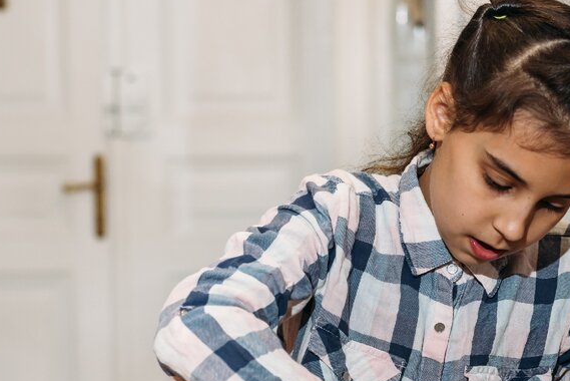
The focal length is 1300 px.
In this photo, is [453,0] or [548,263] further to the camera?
[453,0]

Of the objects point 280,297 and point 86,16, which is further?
point 86,16

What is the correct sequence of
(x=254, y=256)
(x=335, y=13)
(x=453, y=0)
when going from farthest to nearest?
1. (x=335, y=13)
2. (x=453, y=0)
3. (x=254, y=256)

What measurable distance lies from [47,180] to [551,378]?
88.3 inches

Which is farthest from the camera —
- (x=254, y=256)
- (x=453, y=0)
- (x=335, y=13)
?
(x=335, y=13)

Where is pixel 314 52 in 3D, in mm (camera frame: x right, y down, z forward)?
(75, -354, 3359)

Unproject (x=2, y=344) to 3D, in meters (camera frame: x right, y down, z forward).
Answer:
(-0.74, 0.40, 3.38)

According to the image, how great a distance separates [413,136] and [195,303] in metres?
0.44

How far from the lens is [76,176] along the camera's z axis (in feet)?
11.0

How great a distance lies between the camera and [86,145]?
335 centimetres

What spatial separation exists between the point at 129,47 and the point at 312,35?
467mm

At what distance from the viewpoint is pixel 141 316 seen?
3363 mm

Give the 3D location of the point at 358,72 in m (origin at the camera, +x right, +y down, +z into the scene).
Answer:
(0.18, -0.29, 3.22)

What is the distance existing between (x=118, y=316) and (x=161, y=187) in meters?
0.35

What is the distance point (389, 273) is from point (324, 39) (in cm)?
213

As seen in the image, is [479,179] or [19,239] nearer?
[479,179]

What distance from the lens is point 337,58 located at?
3244mm

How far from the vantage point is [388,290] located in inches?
50.3

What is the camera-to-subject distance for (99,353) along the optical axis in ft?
11.0

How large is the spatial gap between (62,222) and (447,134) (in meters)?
2.27

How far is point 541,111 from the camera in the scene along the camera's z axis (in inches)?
44.5

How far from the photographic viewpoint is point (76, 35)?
3.35 meters

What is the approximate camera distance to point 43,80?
11.0 feet
